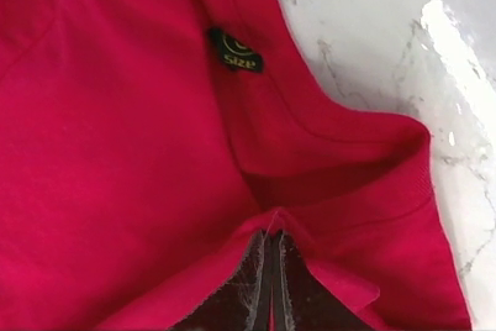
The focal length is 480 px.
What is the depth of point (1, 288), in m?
0.234
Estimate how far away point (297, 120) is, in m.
0.167
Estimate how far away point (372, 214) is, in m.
0.177
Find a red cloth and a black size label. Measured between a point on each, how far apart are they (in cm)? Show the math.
Red cloth: at (85, 171), depth ≈ 19.6 cm
Black size label: at (236, 56), depth ≈ 16.1 cm
Gap across the image ≈ 7.5 cm
Depth gap = 19.6 − 16.1 = 3.5 cm
Distance = √(gap across the image² + depth gap²) = √(7.5² + 3.5²) = 8.3 cm
